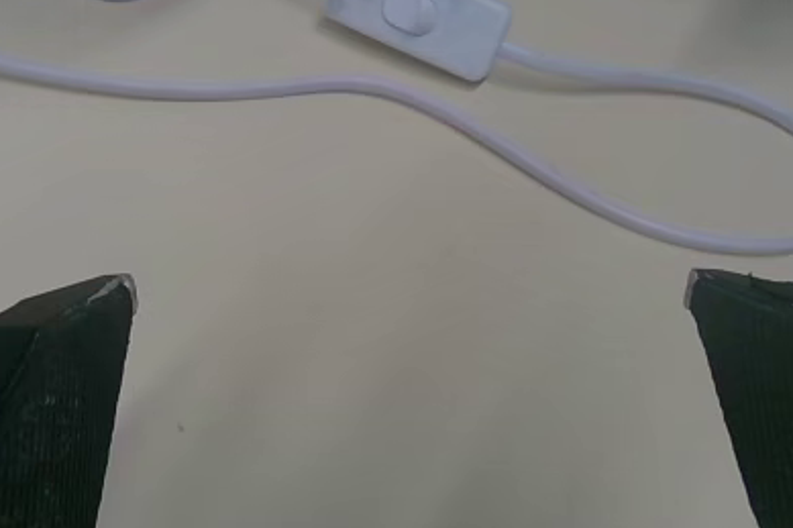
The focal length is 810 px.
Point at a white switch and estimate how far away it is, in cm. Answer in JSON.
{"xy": [410, 9], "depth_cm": 25.0}
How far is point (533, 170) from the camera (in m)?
0.234
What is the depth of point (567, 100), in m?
0.262
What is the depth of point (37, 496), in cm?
7.1
